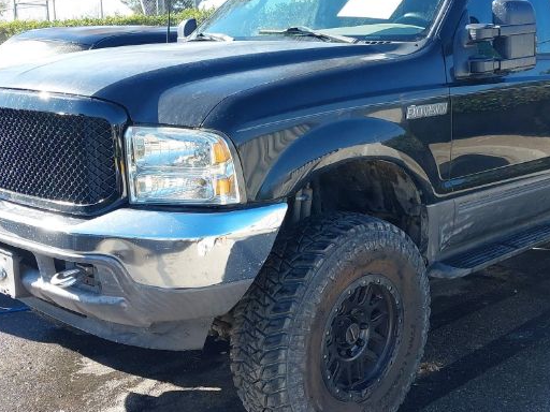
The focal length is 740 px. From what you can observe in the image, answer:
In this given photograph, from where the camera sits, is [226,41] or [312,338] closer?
[312,338]

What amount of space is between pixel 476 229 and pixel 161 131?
1.82 meters

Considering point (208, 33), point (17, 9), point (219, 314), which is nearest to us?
point (219, 314)

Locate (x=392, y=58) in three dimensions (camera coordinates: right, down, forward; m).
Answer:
(0.51, -0.64, 3.15)

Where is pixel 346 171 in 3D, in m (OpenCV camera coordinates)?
(0.31, -0.15, 3.17)

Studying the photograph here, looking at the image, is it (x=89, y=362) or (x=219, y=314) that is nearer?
(x=219, y=314)

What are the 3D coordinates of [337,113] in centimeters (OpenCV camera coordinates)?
(24, -36, 285)

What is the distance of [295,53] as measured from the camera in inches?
123

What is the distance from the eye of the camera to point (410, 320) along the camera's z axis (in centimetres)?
316

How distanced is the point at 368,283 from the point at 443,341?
4.43 ft

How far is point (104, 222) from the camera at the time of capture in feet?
8.44

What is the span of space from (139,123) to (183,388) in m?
1.56

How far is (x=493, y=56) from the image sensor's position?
3.49 m

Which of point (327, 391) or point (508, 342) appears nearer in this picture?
point (327, 391)

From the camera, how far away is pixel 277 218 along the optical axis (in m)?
2.62

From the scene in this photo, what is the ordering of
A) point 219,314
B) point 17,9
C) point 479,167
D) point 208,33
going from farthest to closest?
point 17,9 > point 208,33 > point 479,167 > point 219,314

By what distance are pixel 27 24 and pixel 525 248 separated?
21080 millimetres

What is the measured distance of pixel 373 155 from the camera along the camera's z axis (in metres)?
2.94

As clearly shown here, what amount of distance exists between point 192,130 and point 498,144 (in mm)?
1767

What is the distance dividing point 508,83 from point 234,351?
196cm

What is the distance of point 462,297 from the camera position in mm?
4789

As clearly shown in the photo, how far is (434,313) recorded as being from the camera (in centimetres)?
452

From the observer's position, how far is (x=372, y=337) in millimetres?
3114
